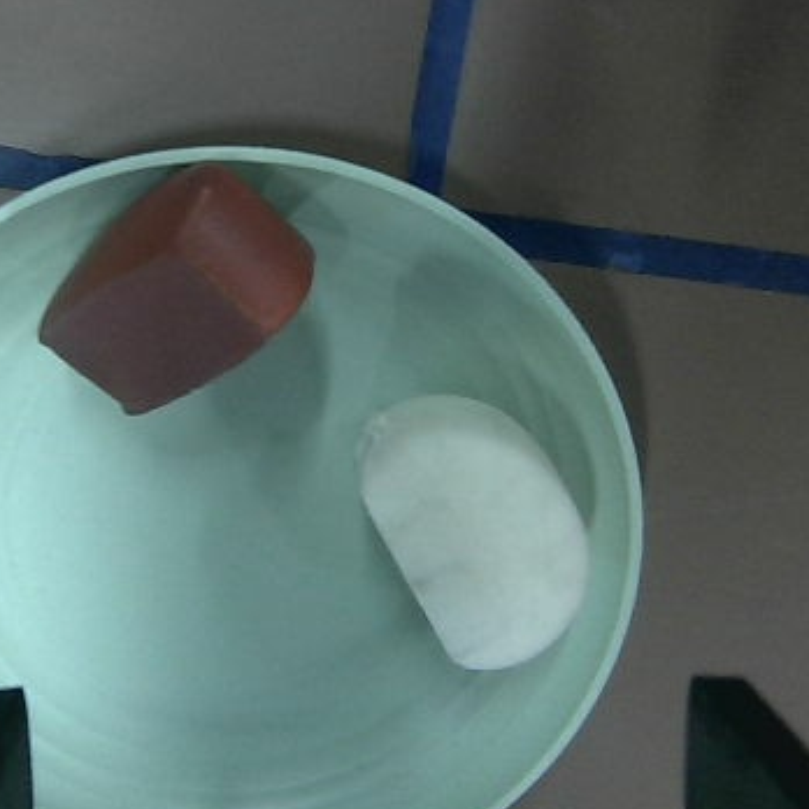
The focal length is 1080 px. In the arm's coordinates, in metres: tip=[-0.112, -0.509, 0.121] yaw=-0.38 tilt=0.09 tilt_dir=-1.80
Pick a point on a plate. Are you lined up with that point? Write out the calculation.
Plate: pixel (252, 707)
Spot straight below the gripper: (311, 459)
Offset right in the image: about -0.017 m
Offset up in the image: about -0.070 m
Image right, in the arm's axes = (cos(yaw), sin(yaw)) = (cos(-0.38), sin(-0.38)) = (0.929, -0.371)
Image up, in the arm's axes = (-sin(yaw), cos(yaw)) = (0.371, 0.929)
Move = offset right * image right + offset up * image up = -0.017 * (0.929, -0.371) + (-0.070) * (0.371, 0.929) = (-0.042, -0.059) m
Target = tip + move = (-0.112, -0.509) + (-0.042, -0.059) = (-0.154, -0.568) m
Length of the move = sqrt((-0.042)^2 + (-0.059)^2) = 0.072 m
Lined up (within 0.02 m)? 0.072 >= 0.02, so no
